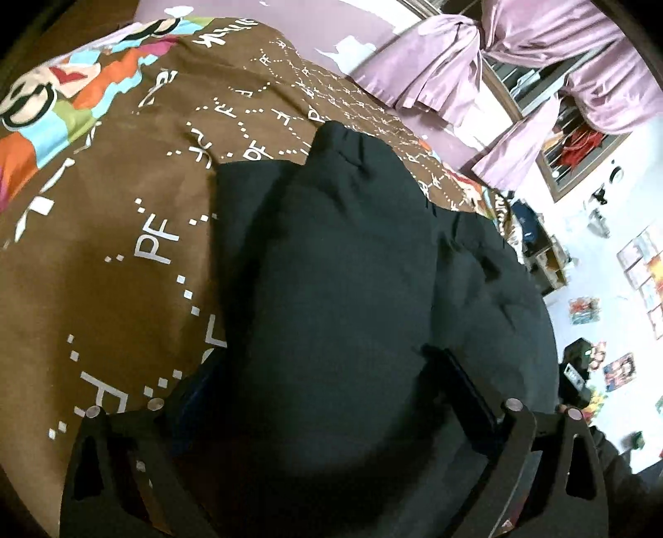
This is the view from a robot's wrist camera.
Let me know the depth of the dark garment at x=352, y=270. Roughly is fine. Answer: 11 cm
What's the distance from my viewpoint to the patterned bedspread at x=124, y=207? Roughly is fine. Answer: 12 cm
what depth is the spot at pixel x=241, y=199 at
Roughly is fine. Answer: 14 cm
The spot at pixel x=520, y=256 is further than the spot at pixel x=299, y=201 by how much? Roughly is fine. Answer: 98 cm
The spot at pixel x=510, y=118 closer than 60 cm to the lens? Write 1 for yes and 0 for no. Answer: 0
Check whether the distance from the camera to the spot at pixel x=170, y=363 is below 4.6 cm. Write 1 for yes and 0 for no. Answer: 0
At what distance from the camera does the spot at pixel x=343, y=80 appear? Roughly is fine. Answer: 66 cm
How far off is the spot at pixel x=286, y=306 from whoever took this picture? Roughly is fine. Answer: 10 cm
